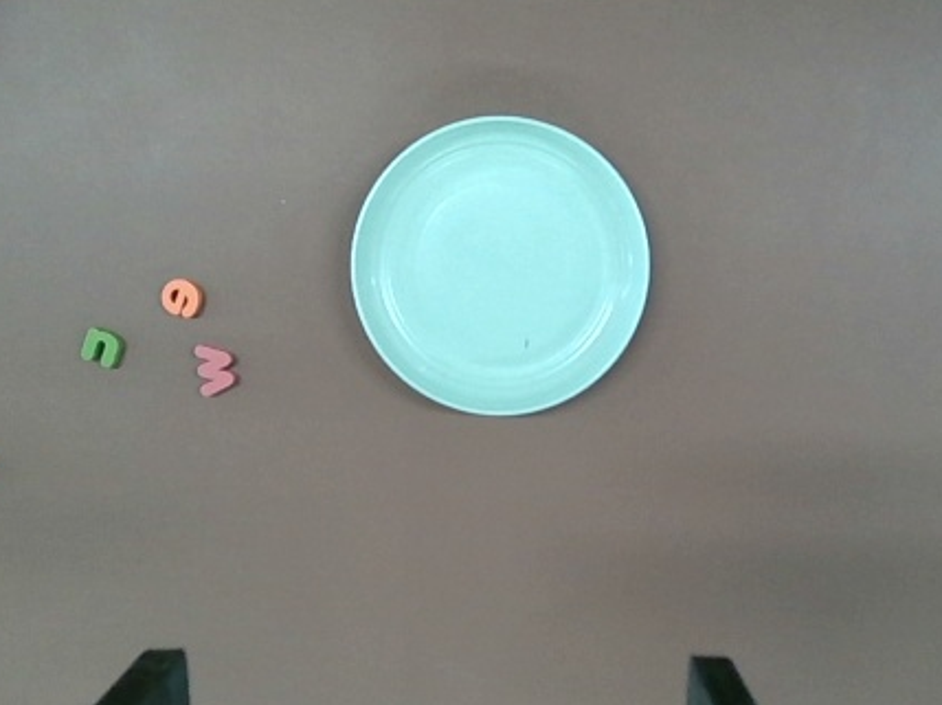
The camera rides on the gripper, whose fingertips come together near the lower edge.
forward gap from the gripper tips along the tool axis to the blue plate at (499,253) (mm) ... 435
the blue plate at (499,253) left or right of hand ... right
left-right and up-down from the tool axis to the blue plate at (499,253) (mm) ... right by 13 and up by 87
